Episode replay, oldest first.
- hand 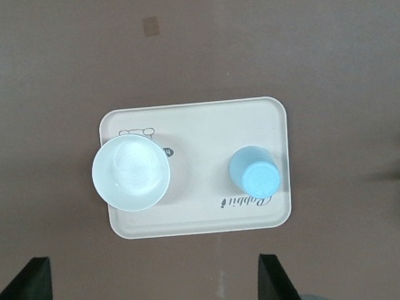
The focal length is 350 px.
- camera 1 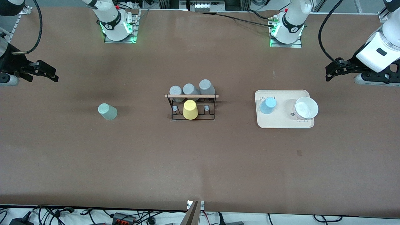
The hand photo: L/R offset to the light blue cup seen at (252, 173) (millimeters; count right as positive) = +112
